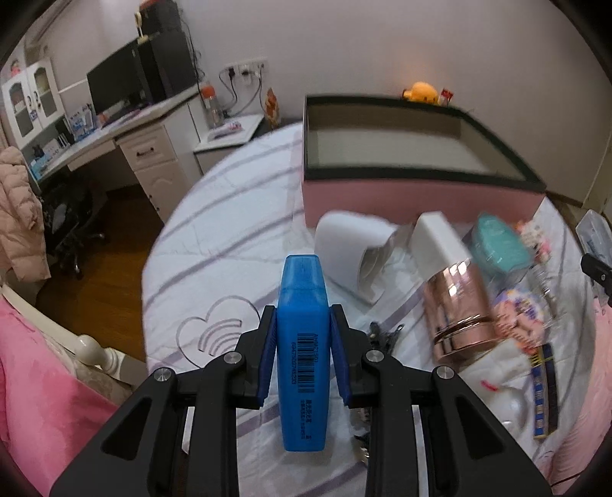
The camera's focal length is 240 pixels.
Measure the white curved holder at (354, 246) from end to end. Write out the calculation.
Actual size ≈ 5.0 cm
Opposite edges: (343, 287), (360, 214)
Apparent size = √((360 - 343)² + (287 - 214)²) = 75 px
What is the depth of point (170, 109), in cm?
77.8
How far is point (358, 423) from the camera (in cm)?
10.7
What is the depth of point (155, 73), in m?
0.713
